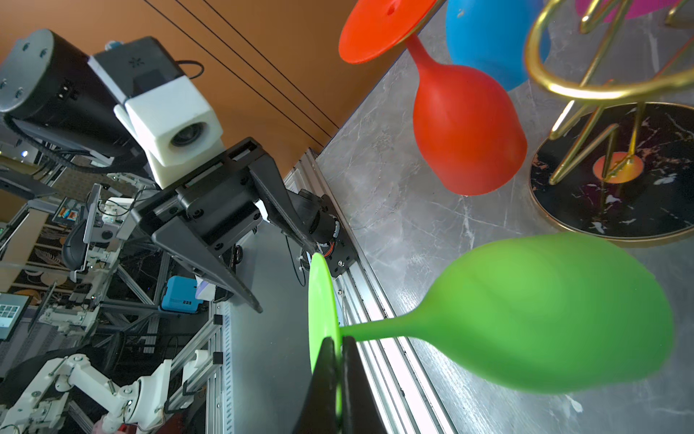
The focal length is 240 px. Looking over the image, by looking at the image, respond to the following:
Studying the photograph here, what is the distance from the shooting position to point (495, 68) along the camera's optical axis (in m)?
0.231

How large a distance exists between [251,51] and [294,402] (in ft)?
2.311

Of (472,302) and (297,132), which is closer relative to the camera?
(472,302)

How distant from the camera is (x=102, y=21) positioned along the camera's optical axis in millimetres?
457

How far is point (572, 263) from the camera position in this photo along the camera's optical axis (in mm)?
117

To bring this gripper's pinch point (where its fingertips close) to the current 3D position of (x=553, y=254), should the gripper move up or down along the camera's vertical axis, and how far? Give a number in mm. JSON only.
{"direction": "up", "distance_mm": 30}

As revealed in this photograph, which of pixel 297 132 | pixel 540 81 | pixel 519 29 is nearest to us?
pixel 540 81

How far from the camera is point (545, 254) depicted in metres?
0.122

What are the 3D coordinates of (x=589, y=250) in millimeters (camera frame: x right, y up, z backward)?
(128, -19, -124)

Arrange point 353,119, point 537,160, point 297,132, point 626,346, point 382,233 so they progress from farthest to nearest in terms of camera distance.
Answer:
point 297,132 → point 353,119 → point 382,233 → point 537,160 → point 626,346

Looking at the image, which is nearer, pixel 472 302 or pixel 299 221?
pixel 472 302

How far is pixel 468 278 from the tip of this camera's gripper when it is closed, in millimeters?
76

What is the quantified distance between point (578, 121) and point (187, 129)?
42.2cm

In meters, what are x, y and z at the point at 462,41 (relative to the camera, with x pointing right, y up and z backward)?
(0.115, 0.146, -0.226)

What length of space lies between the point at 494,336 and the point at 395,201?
1.211ft

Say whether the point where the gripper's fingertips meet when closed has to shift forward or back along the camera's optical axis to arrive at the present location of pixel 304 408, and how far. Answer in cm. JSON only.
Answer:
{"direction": "back", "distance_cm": 3.2}

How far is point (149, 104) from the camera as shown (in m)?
0.110

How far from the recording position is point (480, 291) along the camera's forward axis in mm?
118

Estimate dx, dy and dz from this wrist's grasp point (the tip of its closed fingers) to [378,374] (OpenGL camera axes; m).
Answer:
(0.063, -0.187, -0.280)

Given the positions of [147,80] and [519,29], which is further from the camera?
[519,29]

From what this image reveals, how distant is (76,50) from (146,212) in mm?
110

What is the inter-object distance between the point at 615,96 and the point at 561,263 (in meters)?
0.086

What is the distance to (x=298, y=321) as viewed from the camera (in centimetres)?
52.8

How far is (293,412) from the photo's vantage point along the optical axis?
455mm

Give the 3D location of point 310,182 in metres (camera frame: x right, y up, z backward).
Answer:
(-0.079, 0.074, -0.689)

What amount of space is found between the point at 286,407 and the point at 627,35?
29.83 inches

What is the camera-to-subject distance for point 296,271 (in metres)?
0.590
